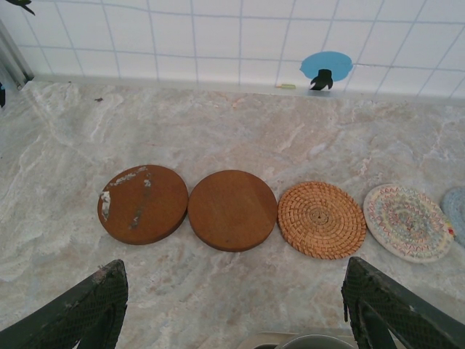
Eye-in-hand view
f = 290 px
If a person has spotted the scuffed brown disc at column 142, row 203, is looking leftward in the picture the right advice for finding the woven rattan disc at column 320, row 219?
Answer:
no
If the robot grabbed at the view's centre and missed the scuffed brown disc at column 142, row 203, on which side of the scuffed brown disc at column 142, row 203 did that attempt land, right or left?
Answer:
right
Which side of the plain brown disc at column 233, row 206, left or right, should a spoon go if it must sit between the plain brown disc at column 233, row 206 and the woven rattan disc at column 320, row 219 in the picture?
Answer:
right
